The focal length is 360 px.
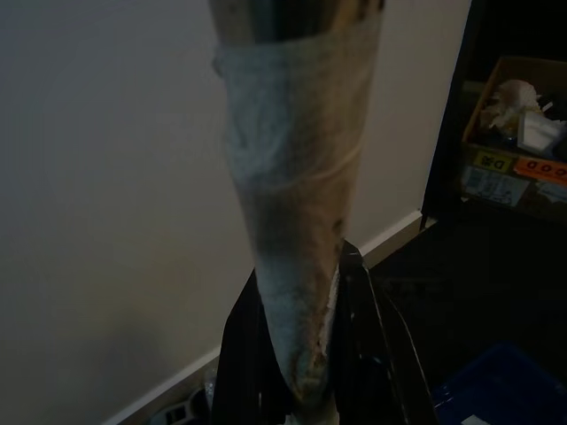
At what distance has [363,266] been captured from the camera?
7.9cm

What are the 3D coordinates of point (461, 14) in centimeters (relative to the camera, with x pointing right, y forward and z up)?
(26.8, 55.1, 29.5)

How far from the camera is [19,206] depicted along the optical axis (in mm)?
342

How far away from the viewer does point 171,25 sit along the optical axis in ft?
1.075

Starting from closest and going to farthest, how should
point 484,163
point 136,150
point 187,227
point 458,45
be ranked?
point 136,150 → point 187,227 → point 458,45 → point 484,163

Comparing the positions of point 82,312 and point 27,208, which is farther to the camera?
point 82,312

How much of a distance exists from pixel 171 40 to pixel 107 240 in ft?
0.757

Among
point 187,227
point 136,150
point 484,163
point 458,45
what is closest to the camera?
point 136,150

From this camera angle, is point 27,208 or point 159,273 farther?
point 159,273

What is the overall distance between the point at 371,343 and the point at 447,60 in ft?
2.142

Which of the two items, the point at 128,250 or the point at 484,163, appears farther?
the point at 484,163

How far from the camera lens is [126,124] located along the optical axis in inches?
13.97

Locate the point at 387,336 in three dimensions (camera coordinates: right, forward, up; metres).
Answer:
(0.018, 0.065, -0.023)

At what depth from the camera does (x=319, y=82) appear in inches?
2.10

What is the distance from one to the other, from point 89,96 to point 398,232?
70.0cm

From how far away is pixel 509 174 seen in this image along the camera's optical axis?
2.802 ft

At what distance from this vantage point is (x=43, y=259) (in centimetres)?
38.6

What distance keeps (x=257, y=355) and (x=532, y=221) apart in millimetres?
1037

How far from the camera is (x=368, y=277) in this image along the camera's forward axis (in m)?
0.077

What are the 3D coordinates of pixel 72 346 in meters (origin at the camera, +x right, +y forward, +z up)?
(-0.281, 0.477, -0.183)

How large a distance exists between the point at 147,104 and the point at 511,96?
100.1 centimetres

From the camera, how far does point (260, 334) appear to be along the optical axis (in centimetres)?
6.6

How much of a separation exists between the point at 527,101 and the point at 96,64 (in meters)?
1.033
